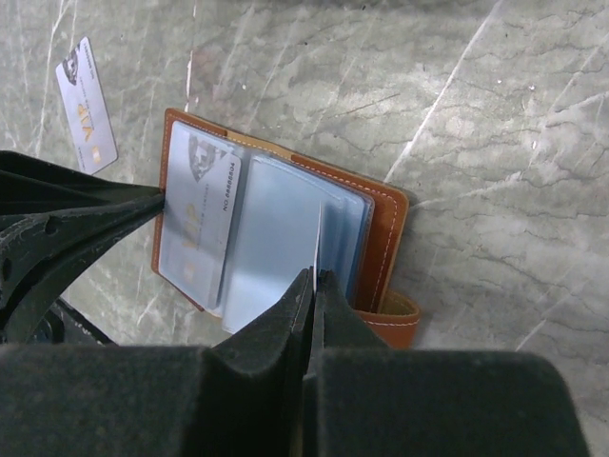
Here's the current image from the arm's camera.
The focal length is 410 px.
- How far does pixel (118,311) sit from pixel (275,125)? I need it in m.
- Approximately 0.208m.
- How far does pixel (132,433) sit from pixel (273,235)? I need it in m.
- Approximately 0.160m.
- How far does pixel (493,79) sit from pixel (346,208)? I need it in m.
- Approximately 0.070m.
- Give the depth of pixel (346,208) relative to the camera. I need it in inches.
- Approximately 6.5in.
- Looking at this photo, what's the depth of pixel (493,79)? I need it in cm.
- Approximately 13.3cm.
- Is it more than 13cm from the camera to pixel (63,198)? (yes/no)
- Yes.
